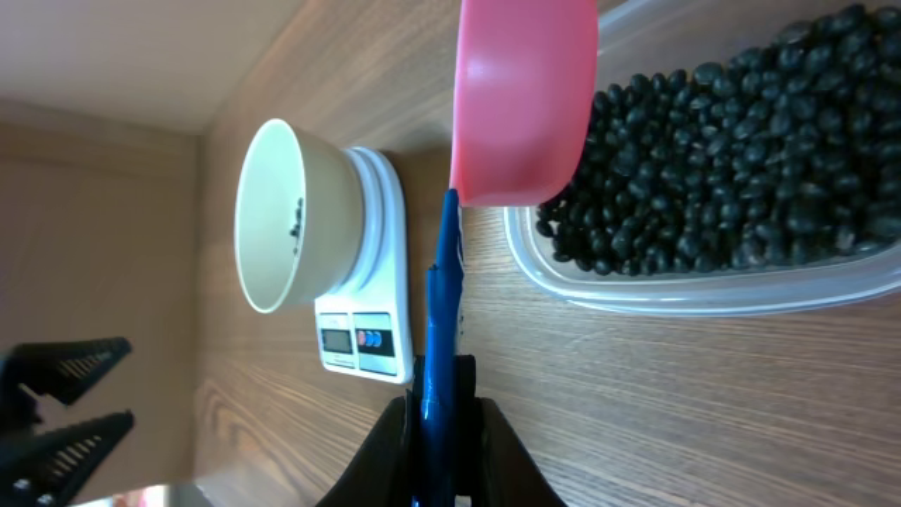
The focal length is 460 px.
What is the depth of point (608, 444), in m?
0.256
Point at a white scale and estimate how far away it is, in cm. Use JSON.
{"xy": [361, 310], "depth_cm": 42.4}
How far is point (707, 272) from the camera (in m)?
0.185
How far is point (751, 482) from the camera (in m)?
0.203
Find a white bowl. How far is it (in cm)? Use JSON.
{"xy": [273, 178], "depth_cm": 46.0}
